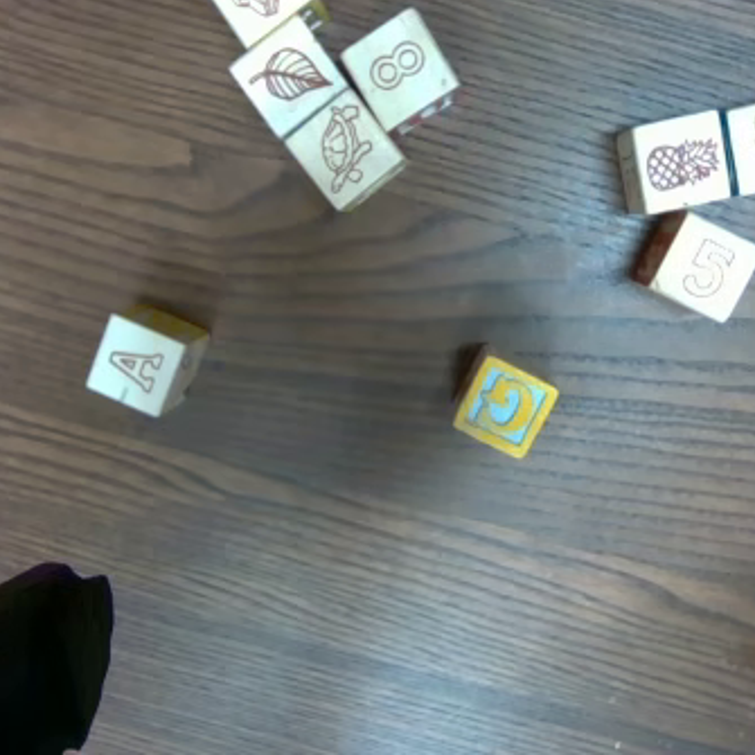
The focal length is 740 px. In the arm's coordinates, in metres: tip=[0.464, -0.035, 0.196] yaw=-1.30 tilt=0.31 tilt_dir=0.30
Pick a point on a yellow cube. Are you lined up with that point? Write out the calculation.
Yellow cube: at (510, 397)
Where the gripper would land: (446, 361)
Gap right in the image ≈ 0.024 m
Gap up in the image ≈ -0.009 m
Image right, in the arm's axes = (cos(yaw), sin(yaw)) = (cos(-1.30), sin(-1.30)) = (0.267, -0.964)
Image up, in the arm's axes = (-sin(yaw), cos(yaw)) = (0.964, 0.267)
Move = gap right × image right + gap up × image up = 0.024 × (0.267, -0.964) + (-0.009) × (0.964, 0.267) = (-0.002, -0.026) m
Target = tip + move = (0.464, -0.035) + (-0.002, -0.026) = (0.462, -0.061) m
Distance to move = √((-0.002)² + (-0.026)²) = 0.026 m
Lined up (within 0.02 m)? 0.026 ≥ 0.02, so no
